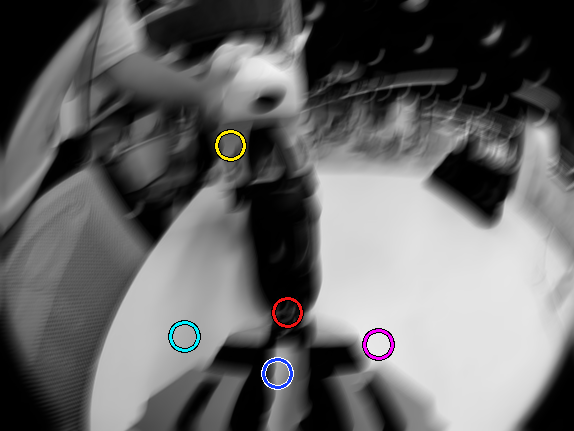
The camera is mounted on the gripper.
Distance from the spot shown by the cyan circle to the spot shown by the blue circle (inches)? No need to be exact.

3 inches.

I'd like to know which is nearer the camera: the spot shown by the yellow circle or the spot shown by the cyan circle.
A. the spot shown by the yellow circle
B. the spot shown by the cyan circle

B

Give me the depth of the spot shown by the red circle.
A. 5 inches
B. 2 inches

A

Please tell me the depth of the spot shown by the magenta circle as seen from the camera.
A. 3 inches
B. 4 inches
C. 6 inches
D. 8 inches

B

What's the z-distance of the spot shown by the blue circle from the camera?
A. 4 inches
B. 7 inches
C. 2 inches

A

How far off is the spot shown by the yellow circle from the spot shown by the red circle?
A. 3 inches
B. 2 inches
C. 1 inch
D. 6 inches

D

